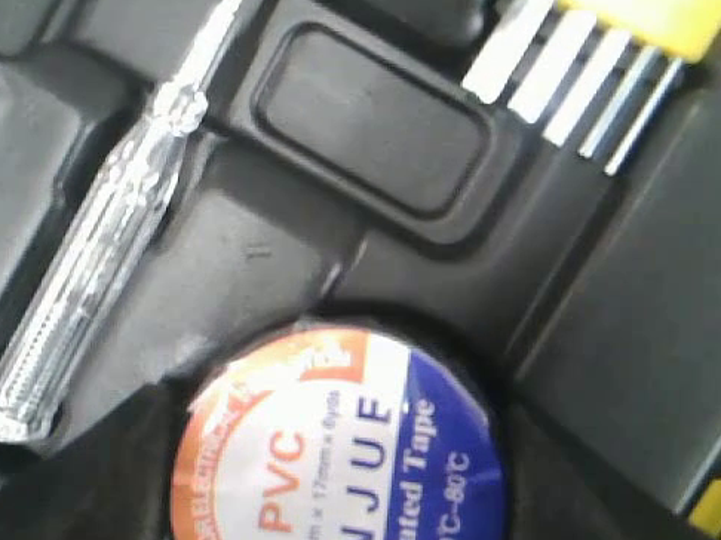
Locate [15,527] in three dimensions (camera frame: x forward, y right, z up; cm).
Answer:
(7.1, -3.4, -2.5)

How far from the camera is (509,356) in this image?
5.21 inches

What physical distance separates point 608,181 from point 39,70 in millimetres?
102

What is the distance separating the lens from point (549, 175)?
13.3cm

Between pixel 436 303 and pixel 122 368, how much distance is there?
58mm

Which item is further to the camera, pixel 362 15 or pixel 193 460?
pixel 362 15

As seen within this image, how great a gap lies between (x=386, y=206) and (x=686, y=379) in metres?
0.059

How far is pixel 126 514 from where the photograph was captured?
9.5 cm

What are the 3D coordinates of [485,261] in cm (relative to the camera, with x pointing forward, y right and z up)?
(13.4, 2.3, 0.1)

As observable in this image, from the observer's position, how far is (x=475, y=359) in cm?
13.4

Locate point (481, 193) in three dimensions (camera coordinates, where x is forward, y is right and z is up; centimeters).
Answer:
(13.8, 2.2, 1.4)

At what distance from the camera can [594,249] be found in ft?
0.419

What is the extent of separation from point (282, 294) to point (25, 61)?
62 millimetres

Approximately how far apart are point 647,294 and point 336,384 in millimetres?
54

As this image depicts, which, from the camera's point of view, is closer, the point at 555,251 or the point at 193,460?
the point at 193,460

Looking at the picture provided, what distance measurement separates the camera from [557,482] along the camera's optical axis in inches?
3.83

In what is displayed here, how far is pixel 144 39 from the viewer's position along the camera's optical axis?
138 millimetres

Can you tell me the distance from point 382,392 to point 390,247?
0.115 ft

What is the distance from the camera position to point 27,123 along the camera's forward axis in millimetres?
125

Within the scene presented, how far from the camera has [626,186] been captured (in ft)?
0.421
